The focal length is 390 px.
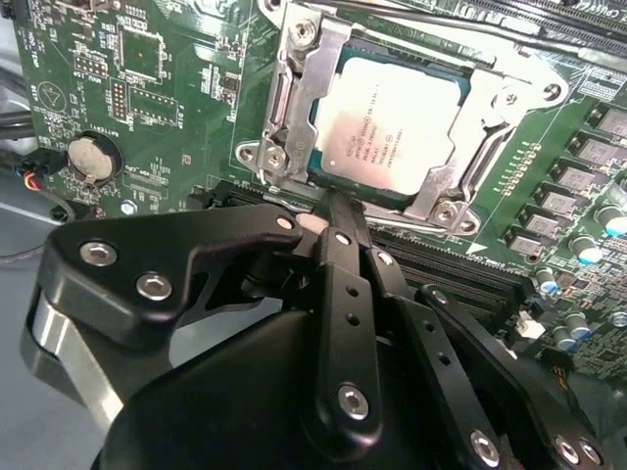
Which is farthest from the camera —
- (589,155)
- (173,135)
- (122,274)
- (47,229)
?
(47,229)

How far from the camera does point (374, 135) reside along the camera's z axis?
136 mm

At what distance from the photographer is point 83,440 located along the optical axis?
0.125 meters

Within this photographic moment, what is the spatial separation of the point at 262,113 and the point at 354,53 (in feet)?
0.139

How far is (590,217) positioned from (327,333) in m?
0.130

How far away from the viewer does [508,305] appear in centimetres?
16.9

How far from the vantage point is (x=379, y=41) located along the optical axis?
0.121 metres

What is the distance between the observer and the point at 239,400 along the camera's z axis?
63 millimetres

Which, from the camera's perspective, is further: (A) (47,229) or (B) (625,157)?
(A) (47,229)

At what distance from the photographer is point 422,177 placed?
0.469 feet

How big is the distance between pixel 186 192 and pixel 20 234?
0.083m

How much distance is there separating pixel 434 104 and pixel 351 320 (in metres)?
0.081

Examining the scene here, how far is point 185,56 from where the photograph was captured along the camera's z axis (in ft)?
0.461

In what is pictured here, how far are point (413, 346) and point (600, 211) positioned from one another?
0.358ft

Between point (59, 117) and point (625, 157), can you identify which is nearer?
point (625, 157)

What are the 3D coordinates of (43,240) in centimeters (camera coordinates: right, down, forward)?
(-12.8, 0.4, 18.3)

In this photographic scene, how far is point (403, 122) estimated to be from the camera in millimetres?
132

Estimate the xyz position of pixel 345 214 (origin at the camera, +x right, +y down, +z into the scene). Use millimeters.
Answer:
(12, -7, 143)

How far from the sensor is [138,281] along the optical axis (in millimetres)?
70

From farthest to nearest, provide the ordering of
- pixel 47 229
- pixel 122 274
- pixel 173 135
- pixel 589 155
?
pixel 47 229
pixel 173 135
pixel 589 155
pixel 122 274

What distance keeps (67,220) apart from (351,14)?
15.2 cm

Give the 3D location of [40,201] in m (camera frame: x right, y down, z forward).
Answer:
(-0.139, -0.016, 0.197)

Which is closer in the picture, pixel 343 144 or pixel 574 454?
pixel 574 454
